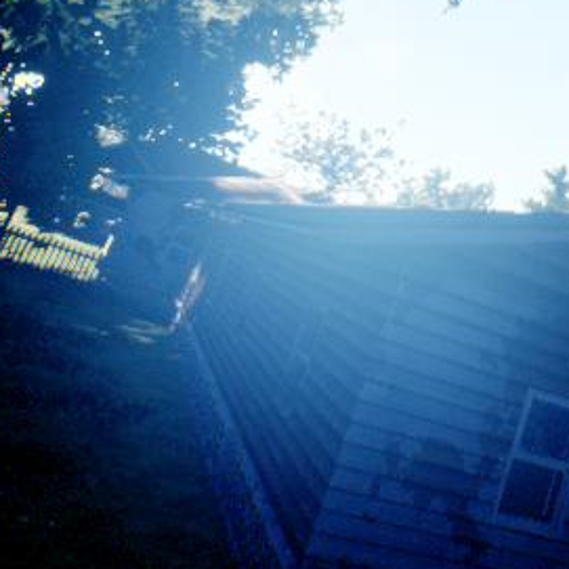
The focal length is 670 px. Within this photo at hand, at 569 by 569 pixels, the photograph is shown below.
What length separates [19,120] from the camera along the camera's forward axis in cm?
2099

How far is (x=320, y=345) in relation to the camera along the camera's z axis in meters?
9.73

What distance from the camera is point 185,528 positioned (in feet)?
36.1

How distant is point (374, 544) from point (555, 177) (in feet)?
106

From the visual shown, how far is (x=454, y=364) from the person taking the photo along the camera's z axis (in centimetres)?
807

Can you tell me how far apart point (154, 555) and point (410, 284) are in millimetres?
4925

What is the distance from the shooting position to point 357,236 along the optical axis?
23.2ft

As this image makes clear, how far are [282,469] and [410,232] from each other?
3.91 meters

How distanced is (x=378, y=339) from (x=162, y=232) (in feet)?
72.3

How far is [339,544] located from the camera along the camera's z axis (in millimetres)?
8041

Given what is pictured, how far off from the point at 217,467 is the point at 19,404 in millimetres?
3735

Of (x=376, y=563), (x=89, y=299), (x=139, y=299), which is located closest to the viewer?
(x=376, y=563)

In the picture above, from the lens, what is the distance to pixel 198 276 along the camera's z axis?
80.0 feet

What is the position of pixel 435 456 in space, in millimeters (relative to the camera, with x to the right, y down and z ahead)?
(1784, 1938, 8164)

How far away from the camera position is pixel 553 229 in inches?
294

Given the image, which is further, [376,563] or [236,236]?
[236,236]

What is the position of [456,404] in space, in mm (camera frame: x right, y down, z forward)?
(2048, 1378, 8142)

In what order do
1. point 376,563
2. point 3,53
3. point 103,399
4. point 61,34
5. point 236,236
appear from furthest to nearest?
point 3,53 → point 61,34 → point 236,236 → point 103,399 → point 376,563

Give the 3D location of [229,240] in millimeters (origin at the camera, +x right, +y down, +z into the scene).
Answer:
(-1537, -1408, 20785)

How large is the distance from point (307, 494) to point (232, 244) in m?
12.4

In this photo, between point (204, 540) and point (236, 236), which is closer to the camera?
point (204, 540)

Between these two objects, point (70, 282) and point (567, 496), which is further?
point (70, 282)

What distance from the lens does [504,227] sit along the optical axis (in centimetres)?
733
